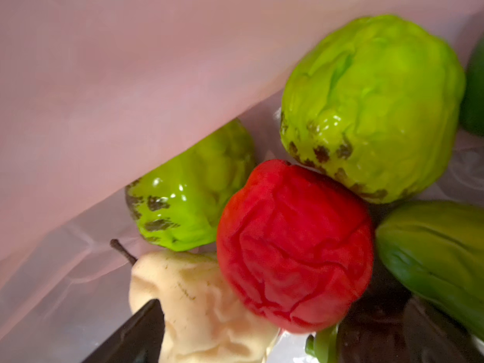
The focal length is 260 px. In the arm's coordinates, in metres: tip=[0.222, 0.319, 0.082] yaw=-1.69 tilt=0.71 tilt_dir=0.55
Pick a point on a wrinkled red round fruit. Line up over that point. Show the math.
Wrinkled red round fruit: pixel (292, 247)
Going straight down, the gripper lands at: (287, 303)
Offset right in the picture ≈ 0.003 m
Offset up in the picture ≈ 0.020 m
Picture right, in the arm's axes = (cos(yaw), sin(yaw)) = (cos(-1.69), sin(-1.69)) = (-0.119, -0.993)
Picture up, in the arm's axes = (-sin(yaw), cos(yaw)) = (0.993, -0.119)
Move = offset right * picture right + offset up * picture up = 0.003 * (-0.119, -0.993) + 0.020 * (0.993, -0.119) = (0.020, -0.005) m
Goal = tip + move = (0.222, 0.319) + (0.020, -0.005) = (0.242, 0.314) m
Distance to move = sqrt(0.020^2 + (-0.005)^2) = 0.021 m
Lined up already (within 0.02 m)? 0.021 >= 0.02, so no
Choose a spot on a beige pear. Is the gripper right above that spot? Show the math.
Beige pear: pixel (203, 324)
Going straight down, the gripper lands at: (287, 303)
Offset right in the picture ≈ -0.047 m
Offset up in the picture ≈ -0.020 m
Picture right, in the arm's axes = (cos(yaw), sin(yaw)) = (cos(-1.69), sin(-1.69)) = (-0.119, -0.993)
Picture up, in the arm's axes = (-sin(yaw), cos(yaw)) = (0.993, -0.119)
Move = offset right * picture right + offset up * picture up = -0.047 * (-0.119, -0.993) + (-0.020) * (0.993, -0.119) = (-0.014, 0.049) m
Goal = tip + move = (0.222, 0.319) + (-0.014, 0.049) = (0.208, 0.368) m
Distance to move = sqrt((-0.014)^2 + 0.049^2) = 0.051 m
Lined up (within 0.02 m)? 0.051 >= 0.02, so no
